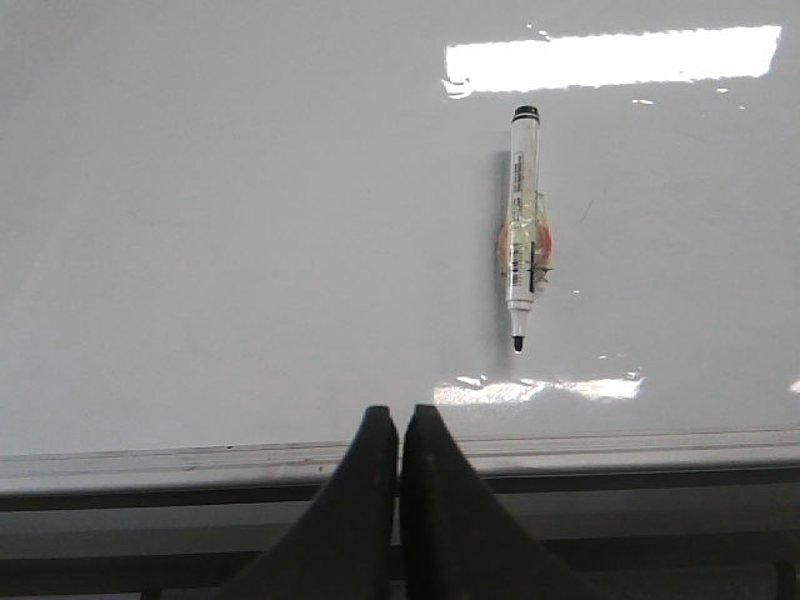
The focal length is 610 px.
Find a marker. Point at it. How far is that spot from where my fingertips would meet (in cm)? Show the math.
Where the fingertips would meet: pixel (398, 450), depth ≈ 11.6 cm
Marker: pixel (523, 178), depth ≈ 33.8 cm
Ahead = object depth - fingertip depth = 33.8 - 11.6 = 22.2 cm
Right of the fingertips ≈ 6.7 cm
Down from the fingertips ≈ -8.6 cm
Straight-line distance = sqrt(ahead^2 + right^2 + down^2) = sqrt(22.2^2 + 6.7^2 + (-8.6)^2) = 24.7 cm
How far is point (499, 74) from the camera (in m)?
0.384
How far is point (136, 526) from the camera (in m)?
0.324
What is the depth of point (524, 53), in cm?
38.8
